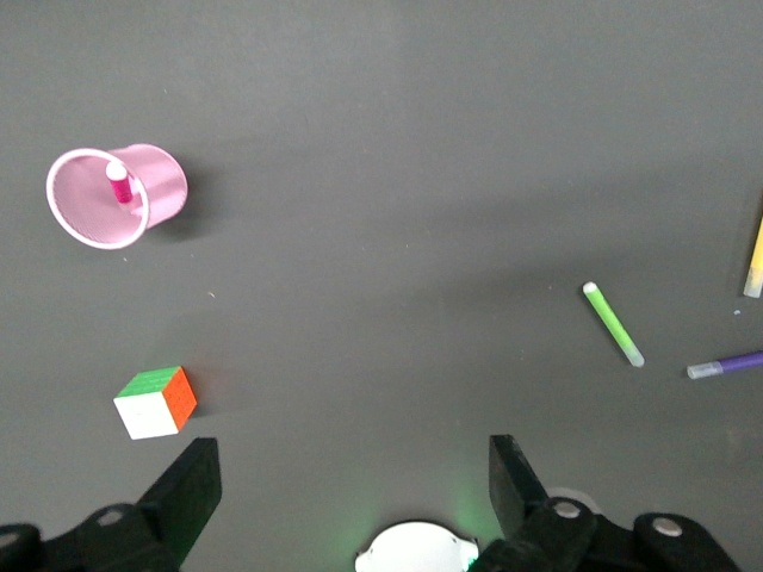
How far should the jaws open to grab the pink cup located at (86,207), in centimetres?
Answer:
8.7
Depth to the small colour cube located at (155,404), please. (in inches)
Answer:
21.2
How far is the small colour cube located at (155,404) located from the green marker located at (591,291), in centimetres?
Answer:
52.4
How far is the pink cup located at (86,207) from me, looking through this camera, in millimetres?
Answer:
445
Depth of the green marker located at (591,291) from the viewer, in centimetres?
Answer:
52.8
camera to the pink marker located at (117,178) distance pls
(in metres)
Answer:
0.395
